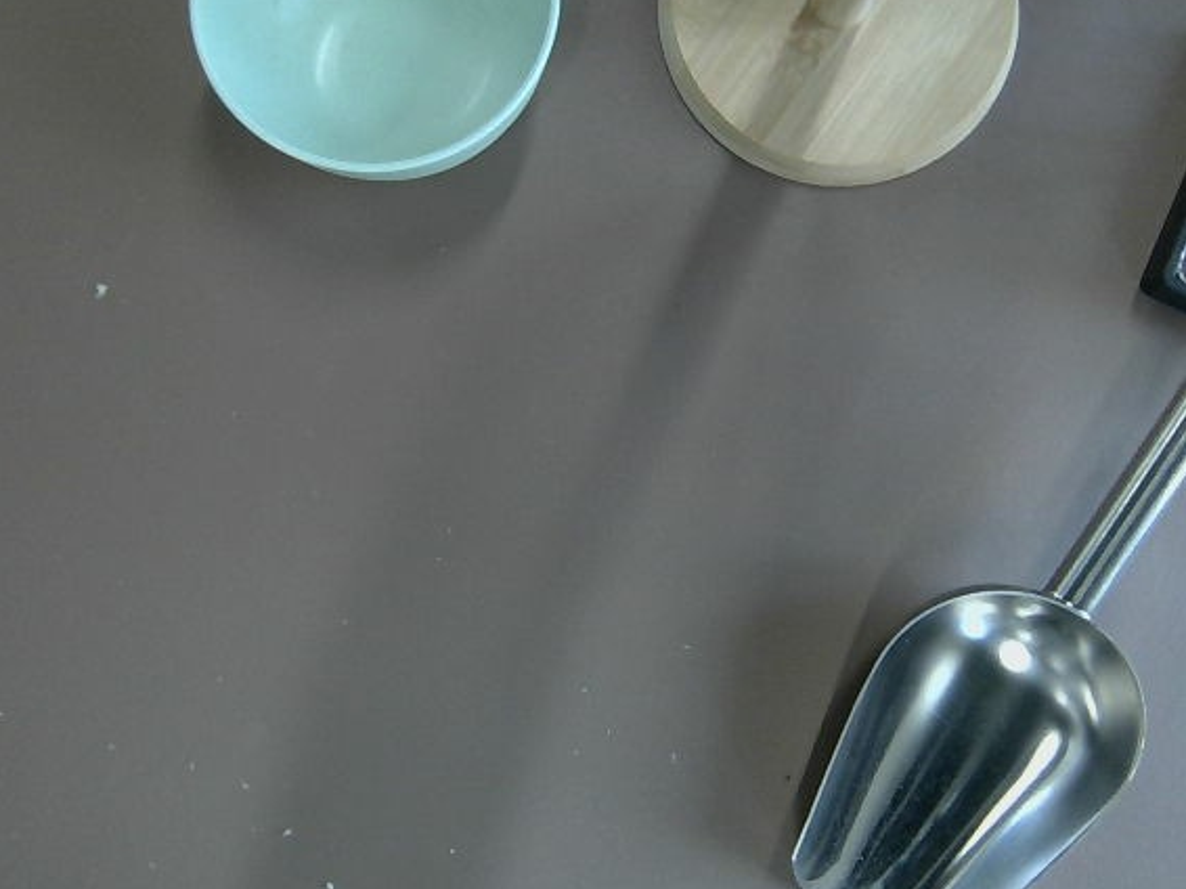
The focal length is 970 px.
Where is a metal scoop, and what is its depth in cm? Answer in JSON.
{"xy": [992, 732], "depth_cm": 35.7}
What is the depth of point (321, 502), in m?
0.389
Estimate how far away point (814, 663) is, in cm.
38.4
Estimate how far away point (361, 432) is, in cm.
39.2
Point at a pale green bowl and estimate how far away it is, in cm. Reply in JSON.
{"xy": [378, 47], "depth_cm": 39.6}
